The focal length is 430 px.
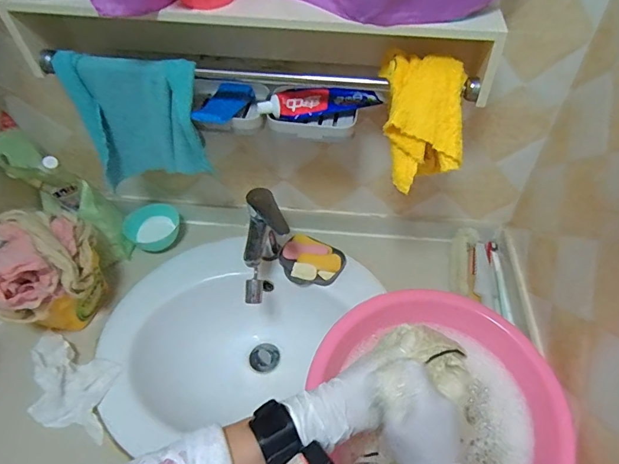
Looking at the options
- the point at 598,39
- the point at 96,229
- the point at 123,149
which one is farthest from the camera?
the point at 96,229

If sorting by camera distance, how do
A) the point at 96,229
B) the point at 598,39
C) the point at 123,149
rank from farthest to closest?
1. the point at 96,229
2. the point at 123,149
3. the point at 598,39

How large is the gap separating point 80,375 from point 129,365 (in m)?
0.082

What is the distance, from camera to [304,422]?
0.404 meters

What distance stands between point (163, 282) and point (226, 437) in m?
0.483

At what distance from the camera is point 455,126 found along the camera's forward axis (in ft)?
1.651

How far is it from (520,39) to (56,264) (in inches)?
28.34

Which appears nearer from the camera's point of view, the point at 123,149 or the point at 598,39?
the point at 598,39

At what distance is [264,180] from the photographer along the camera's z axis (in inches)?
32.62

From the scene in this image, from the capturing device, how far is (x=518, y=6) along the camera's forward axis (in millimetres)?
536

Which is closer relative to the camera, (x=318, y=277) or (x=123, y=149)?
(x=123, y=149)

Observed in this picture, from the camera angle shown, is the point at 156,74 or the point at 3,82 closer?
the point at 156,74

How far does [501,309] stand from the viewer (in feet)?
2.481

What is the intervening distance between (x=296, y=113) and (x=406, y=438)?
43.5 cm

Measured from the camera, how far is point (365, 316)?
0.630 metres

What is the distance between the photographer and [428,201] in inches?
32.74

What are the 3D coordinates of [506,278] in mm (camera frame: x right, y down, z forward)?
(377, 89, 791)

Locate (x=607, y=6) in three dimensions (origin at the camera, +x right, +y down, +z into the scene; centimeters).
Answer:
(37.8, -28.7, 51.3)

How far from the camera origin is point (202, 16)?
522mm

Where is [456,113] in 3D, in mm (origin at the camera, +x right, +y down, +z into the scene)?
(176, -142, 501)

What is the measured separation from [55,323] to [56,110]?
0.364 metres

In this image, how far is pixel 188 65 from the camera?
1.868ft

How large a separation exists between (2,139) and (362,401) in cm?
68.9
